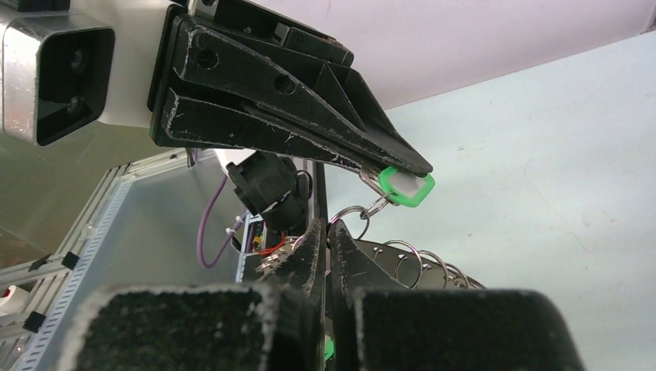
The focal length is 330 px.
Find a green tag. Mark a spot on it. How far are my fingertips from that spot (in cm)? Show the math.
Where the fingertips would meet: pixel (329, 225), depth ~ 14.9 cm
Green tag: pixel (408, 187), depth ~ 15.9 cm
Forward = object depth - fingertip depth = 15.9 - 14.9 = 1.0 cm
Right of the fingertips ~ 3.8 cm
Down from the fingertips ~ -1.7 cm
Total distance = sqrt(forward**2 + right**2 + down**2) = sqrt(1.0**2 + 3.8**2 + (-1.7)**2) = 4.3 cm
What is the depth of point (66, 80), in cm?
11.9
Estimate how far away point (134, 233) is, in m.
0.676
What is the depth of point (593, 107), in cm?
52.9
